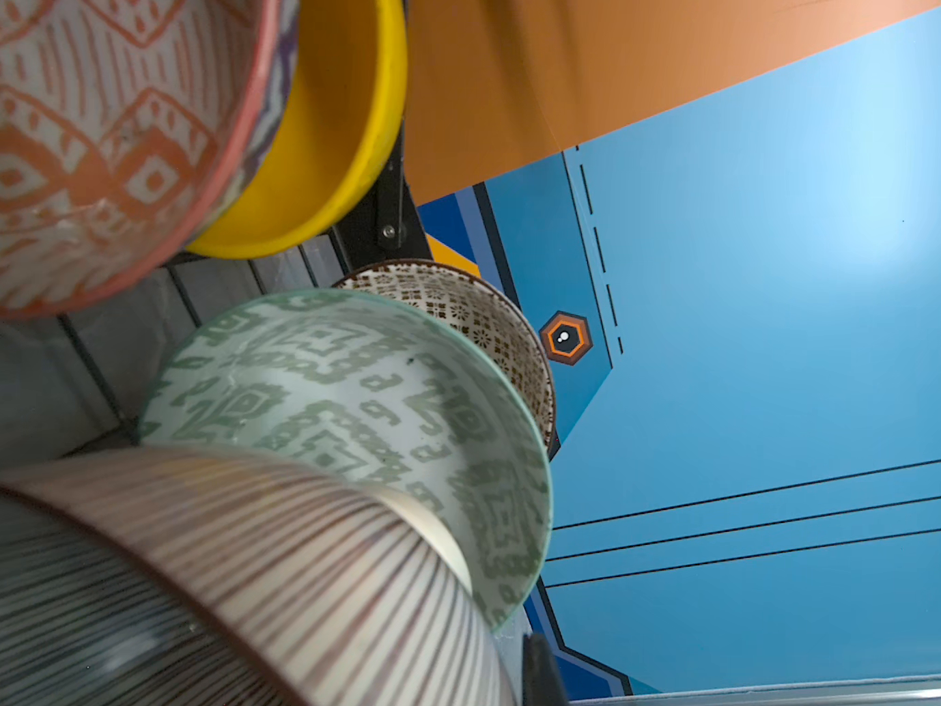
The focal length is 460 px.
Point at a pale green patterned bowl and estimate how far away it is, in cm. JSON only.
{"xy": [339, 379], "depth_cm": 16.2}
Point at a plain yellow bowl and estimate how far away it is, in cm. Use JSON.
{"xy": [334, 143], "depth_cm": 12.5}
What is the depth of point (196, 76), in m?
0.109
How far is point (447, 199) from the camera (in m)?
0.372
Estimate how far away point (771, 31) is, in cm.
30.2
